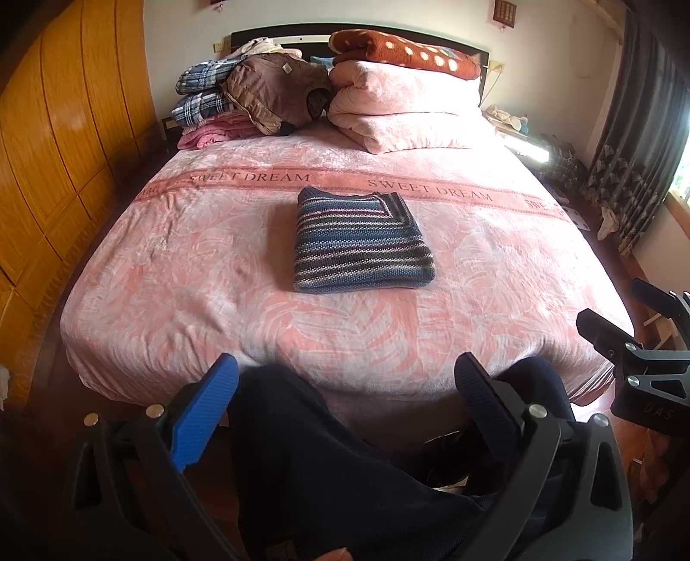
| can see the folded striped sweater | YES |
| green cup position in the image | no green cup visible |
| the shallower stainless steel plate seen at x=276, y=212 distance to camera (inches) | can't see any shallower stainless steel plate |
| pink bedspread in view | YES |
